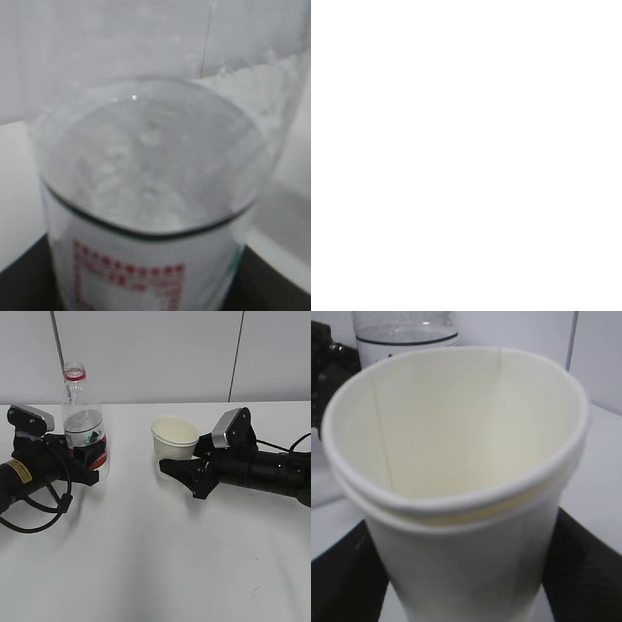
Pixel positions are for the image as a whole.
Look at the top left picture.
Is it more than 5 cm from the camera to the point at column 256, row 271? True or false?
true
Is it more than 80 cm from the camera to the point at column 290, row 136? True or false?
false
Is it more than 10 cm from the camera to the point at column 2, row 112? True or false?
true
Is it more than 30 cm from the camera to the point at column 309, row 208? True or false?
false
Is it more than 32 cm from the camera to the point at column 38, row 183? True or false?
false
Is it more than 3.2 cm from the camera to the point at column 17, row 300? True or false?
true
